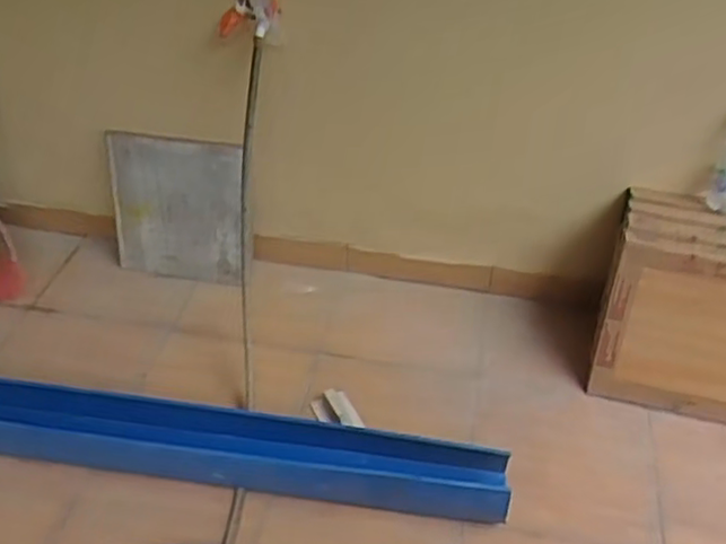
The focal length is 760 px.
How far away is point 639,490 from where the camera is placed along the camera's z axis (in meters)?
1.518

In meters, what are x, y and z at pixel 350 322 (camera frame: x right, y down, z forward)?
(-0.030, 0.122, 1.839)

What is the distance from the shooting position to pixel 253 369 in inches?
70.04

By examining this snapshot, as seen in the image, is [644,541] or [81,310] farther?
[81,310]

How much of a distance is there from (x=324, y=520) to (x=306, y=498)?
0.062 metres

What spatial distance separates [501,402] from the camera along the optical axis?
174.8cm

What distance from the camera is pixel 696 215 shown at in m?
1.545

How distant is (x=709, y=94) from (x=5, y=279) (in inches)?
65.73

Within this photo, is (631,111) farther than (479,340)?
No

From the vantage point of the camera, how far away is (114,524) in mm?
1439

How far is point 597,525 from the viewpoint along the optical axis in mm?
1467

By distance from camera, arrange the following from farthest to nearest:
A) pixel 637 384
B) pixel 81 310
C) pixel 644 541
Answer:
pixel 81 310 > pixel 637 384 > pixel 644 541

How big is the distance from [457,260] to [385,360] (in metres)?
0.306

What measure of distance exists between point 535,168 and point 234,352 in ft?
2.618

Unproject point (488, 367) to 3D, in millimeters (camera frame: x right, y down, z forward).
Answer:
(296, 226, 1801)

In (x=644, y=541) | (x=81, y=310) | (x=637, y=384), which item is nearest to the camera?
(x=644, y=541)

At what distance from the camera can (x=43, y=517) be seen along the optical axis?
1.453 metres

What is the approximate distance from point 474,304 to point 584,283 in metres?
0.272

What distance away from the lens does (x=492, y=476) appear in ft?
4.770

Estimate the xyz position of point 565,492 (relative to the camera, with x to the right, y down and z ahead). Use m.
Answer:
(0.401, 0.438, 1.511)

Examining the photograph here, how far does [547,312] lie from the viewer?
1856 millimetres

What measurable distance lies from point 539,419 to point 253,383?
0.656 metres

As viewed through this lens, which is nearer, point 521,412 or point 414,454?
point 414,454
